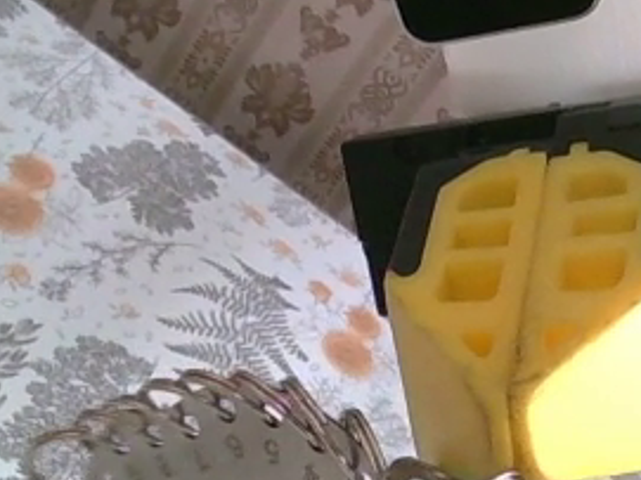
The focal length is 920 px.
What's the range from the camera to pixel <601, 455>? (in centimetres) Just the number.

13.1

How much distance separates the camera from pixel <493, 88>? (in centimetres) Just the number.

20.3

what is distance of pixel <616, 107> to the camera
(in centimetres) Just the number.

17.7

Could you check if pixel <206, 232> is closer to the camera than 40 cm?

No.

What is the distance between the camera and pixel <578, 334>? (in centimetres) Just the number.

12.9

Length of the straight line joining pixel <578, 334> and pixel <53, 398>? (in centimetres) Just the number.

40.6

